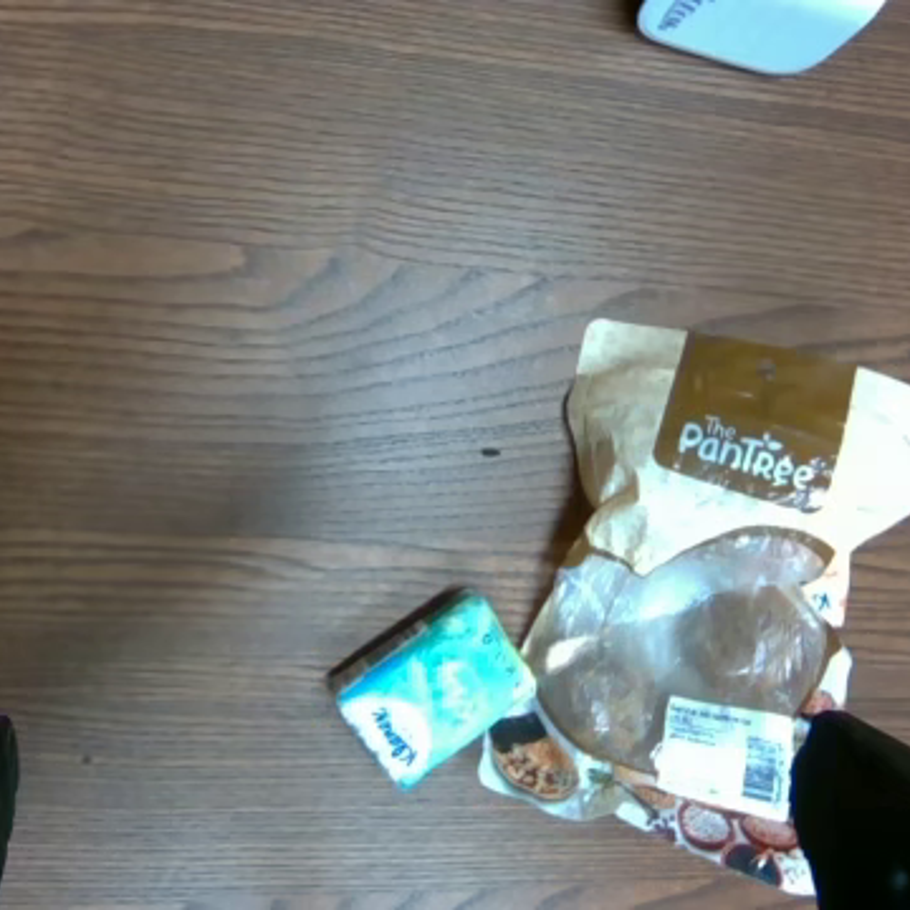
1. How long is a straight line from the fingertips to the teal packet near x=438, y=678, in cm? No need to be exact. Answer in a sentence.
The teal packet near x=438, y=678 lies roughly 25 cm from the fingertips.
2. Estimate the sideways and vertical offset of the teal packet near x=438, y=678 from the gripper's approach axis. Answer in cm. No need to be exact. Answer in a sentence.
To line the gripper up with the teal packet near x=438, y=678 in its own frame, it should move 2 cm right and 16 cm down.
